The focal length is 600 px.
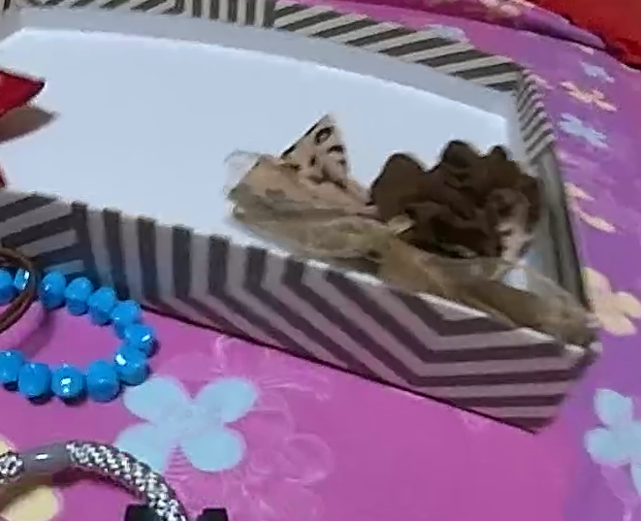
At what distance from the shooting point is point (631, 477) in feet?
0.536

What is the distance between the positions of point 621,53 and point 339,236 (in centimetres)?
54.4

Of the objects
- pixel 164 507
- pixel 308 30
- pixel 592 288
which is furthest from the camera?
pixel 308 30

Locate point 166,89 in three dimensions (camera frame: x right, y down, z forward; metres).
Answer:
(-0.075, -0.090, 0.292)

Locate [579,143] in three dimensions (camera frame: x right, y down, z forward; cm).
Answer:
(16.6, -7.8, 34.7)

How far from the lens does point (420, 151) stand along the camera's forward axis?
28.2 cm

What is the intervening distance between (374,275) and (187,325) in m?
0.066

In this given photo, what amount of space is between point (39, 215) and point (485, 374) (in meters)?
0.132

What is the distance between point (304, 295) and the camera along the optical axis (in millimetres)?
155

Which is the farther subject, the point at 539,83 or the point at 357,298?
the point at 539,83

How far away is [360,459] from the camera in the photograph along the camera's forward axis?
151 millimetres

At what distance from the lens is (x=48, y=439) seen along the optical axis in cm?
13.6

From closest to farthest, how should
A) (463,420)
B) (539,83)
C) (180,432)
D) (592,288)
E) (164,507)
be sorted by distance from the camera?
(164,507) < (180,432) < (463,420) < (592,288) < (539,83)

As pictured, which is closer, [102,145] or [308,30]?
[102,145]

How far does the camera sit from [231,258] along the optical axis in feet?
0.498

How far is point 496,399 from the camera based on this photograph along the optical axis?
163mm

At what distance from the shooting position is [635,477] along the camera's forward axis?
16.4 cm

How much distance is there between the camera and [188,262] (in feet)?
0.512

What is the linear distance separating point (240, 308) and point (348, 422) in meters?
0.044

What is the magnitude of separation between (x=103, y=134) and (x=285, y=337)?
14.3 cm

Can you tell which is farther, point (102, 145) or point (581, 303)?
point (102, 145)

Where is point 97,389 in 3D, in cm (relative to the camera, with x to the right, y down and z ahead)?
(-5.8, 3.3, 14.5)

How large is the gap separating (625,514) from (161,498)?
0.451 feet
